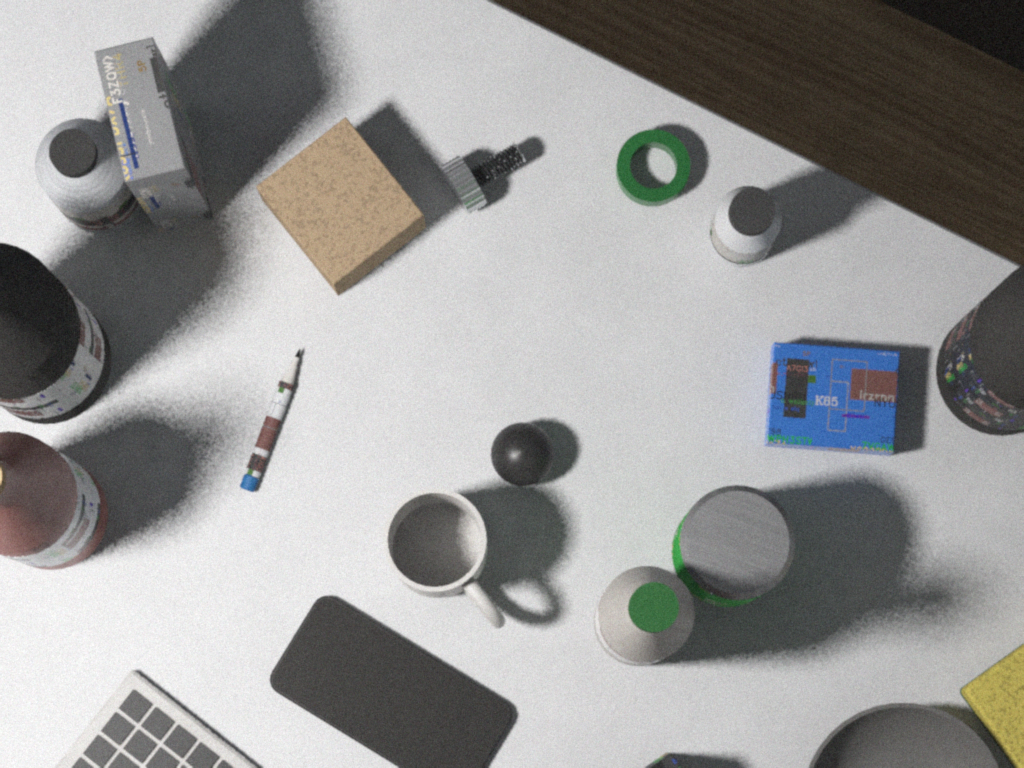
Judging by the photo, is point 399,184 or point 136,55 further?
point 399,184

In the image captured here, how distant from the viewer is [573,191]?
212.0cm

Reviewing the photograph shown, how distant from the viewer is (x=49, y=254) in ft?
6.937

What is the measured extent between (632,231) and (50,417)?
0.414 m

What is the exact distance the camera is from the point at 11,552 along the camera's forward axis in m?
1.904

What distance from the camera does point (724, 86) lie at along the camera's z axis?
3020 millimetres

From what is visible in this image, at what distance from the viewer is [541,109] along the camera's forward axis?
6.976 ft

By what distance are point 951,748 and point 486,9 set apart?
0.595 m

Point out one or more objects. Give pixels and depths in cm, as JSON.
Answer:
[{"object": "box", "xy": [153, 134], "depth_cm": 192.9}, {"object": "bottle", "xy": [85, 176], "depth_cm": 199.7}]

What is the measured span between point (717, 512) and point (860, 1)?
45.69 inches

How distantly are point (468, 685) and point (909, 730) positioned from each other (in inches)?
11.67

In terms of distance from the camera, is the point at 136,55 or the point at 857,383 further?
the point at 857,383

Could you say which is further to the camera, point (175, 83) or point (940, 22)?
point (940, 22)

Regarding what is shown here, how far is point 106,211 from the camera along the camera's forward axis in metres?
2.046

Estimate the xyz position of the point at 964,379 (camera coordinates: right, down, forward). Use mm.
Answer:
(293, -3, 1999)

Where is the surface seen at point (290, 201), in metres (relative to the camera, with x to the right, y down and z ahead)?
(-0.148, -0.122, 2.062)

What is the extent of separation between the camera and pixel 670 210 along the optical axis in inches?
83.40

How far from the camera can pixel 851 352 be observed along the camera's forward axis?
207.9 cm
